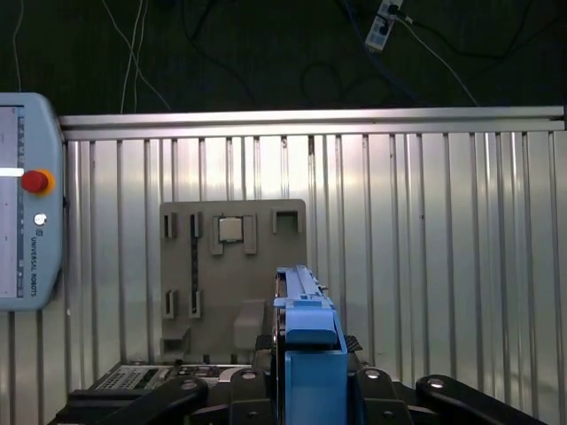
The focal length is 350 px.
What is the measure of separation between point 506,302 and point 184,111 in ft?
3.946

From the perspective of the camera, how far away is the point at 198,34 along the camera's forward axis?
134.3 centimetres

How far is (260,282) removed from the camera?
1.643 ft

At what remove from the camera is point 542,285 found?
1.698ft

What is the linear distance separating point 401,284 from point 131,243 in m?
0.398

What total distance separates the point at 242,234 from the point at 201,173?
11.0cm

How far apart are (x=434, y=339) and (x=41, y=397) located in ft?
1.889

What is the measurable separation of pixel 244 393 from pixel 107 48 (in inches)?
61.91

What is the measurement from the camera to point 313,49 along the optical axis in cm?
135.0

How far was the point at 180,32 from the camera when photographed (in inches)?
52.89

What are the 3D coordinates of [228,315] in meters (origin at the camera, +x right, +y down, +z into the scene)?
(-0.076, 0.141, 0.499)

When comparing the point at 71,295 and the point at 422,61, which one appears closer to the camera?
the point at 71,295

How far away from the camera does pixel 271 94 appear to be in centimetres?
134.4

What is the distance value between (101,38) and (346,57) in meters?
0.952

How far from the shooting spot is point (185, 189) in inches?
20.16

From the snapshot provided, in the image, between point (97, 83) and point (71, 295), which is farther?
point (97, 83)

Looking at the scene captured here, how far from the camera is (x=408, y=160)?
0.520 m

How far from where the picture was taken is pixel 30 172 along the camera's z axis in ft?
1.486

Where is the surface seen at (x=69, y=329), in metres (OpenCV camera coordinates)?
(-0.308, 0.165, 0.506)

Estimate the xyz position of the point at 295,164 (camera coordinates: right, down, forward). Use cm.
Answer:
(2.1, -7.6, 51.6)

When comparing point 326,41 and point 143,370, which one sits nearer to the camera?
point 143,370

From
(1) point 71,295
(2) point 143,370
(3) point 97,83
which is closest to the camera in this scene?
(2) point 143,370

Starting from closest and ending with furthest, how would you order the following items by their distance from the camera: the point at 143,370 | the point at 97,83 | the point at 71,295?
the point at 143,370 → the point at 71,295 → the point at 97,83
